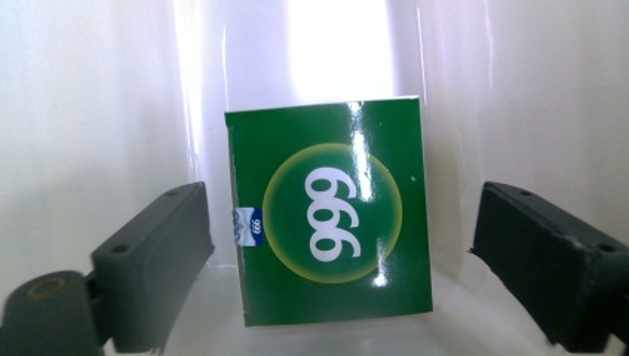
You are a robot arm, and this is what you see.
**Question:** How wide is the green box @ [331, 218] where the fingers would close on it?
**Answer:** Approx. 0.075 meters

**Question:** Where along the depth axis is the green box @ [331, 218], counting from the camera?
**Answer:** Approx. 0.125 meters

